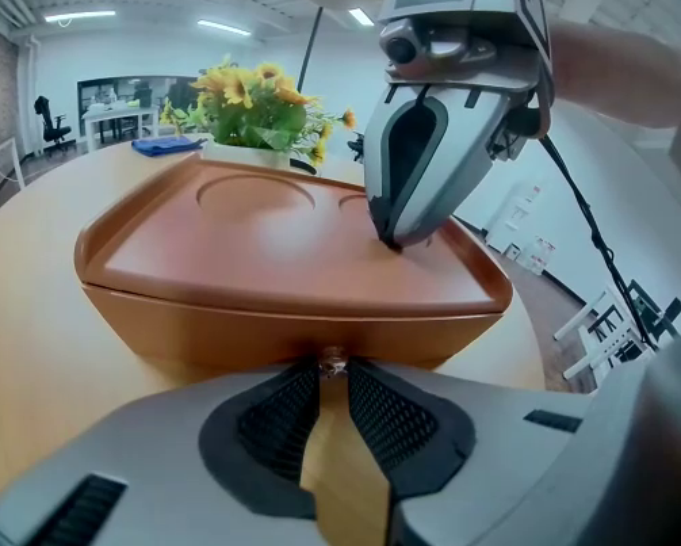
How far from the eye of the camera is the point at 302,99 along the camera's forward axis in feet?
0.619

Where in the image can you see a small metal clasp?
(331, 362)

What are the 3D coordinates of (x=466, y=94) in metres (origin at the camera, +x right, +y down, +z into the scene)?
(0.074, -0.100, 0.079)

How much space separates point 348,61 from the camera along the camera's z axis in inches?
96.00

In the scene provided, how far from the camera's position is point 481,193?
2525 millimetres

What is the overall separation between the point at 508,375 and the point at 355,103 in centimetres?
401.7

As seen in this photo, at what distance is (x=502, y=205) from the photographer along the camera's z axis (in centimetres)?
244.6

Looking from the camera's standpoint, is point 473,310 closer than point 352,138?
Yes

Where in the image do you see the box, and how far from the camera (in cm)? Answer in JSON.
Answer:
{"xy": [270, 312], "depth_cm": 8.9}

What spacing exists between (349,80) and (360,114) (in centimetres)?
67.6

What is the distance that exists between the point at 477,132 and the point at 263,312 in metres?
0.139

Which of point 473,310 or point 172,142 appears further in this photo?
point 172,142

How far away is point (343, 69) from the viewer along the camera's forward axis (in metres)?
2.556

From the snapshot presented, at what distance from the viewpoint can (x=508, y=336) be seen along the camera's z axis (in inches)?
7.38

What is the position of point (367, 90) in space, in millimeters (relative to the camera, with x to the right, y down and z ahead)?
(469, -3027, 2600)

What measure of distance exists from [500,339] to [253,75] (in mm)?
399

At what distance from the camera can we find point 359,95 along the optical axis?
2.709 meters

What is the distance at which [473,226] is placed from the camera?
9.247ft

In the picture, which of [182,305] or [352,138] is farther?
[352,138]
